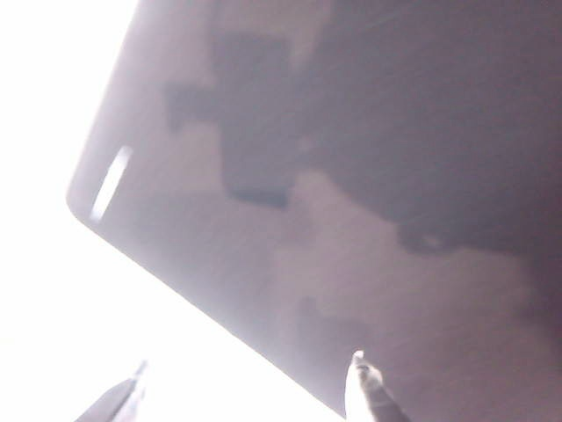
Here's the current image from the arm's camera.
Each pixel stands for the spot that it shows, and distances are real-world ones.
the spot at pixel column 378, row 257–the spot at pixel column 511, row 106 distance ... 0.073 meters
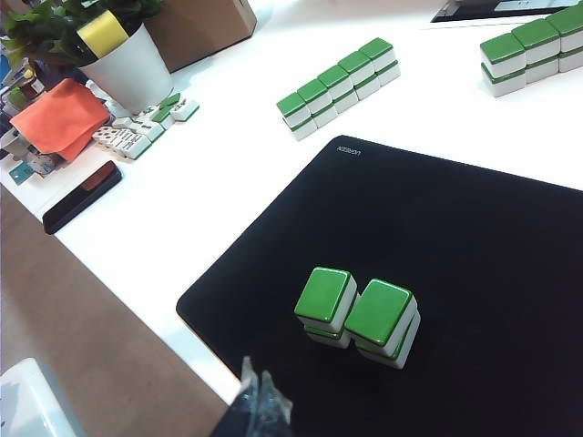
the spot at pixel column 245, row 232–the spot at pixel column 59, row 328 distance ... 1.726 meters
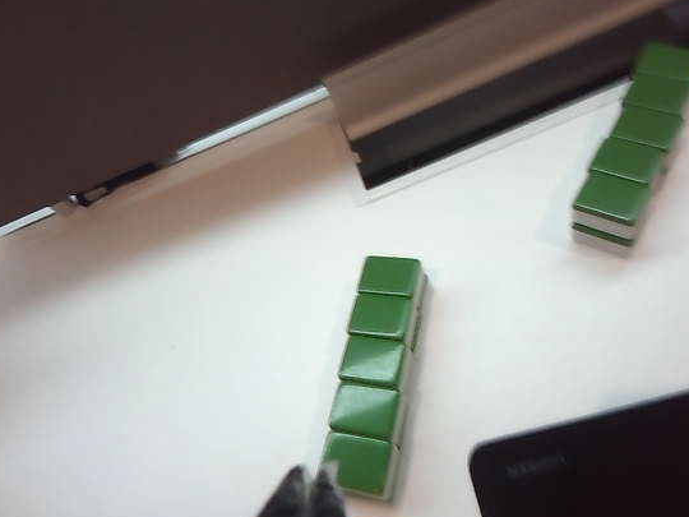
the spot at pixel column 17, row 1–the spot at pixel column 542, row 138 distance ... 0.428 meters
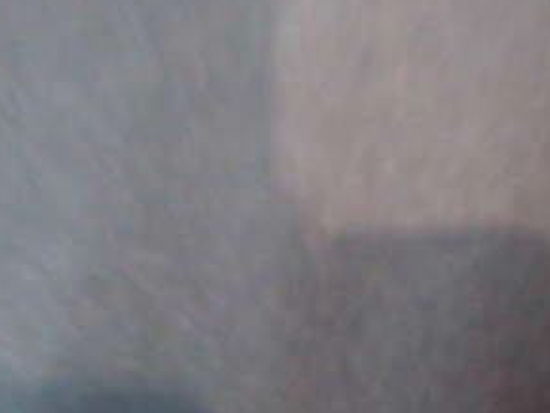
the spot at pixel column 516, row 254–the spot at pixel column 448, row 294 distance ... 0.009 meters
